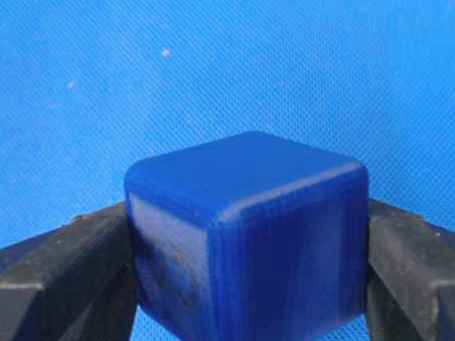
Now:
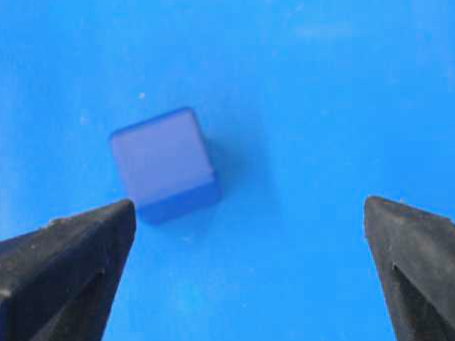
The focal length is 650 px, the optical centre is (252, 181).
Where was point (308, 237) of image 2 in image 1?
hidden
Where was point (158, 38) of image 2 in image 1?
out of view
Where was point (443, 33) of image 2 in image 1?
out of view
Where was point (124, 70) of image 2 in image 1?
[143, 21]
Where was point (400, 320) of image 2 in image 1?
on the gripper
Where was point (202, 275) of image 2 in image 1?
out of view
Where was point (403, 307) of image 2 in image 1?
on the gripper
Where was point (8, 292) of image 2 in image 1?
on the gripper
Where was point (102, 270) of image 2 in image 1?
on the gripper
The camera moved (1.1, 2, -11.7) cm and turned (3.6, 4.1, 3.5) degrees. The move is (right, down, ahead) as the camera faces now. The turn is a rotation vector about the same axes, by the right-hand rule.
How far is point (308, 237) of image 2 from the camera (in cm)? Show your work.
Same point in image 1: hidden, so can't triangulate
Depth by eye ≈ 32.0 cm
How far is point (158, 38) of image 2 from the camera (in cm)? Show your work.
Same point in image 1: out of view, so can't triangulate
Depth by eye ≈ 34.2 cm
